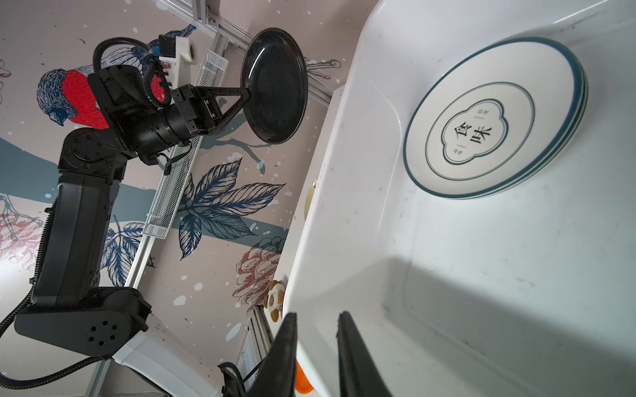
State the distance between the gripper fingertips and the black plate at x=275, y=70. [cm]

35.6 centimeters

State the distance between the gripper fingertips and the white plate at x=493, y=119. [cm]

28.9 centimeters

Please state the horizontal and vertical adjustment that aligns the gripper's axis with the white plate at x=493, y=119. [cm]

right by 20.4 centimeters; up by 4.5 centimeters

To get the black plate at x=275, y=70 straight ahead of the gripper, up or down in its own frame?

up

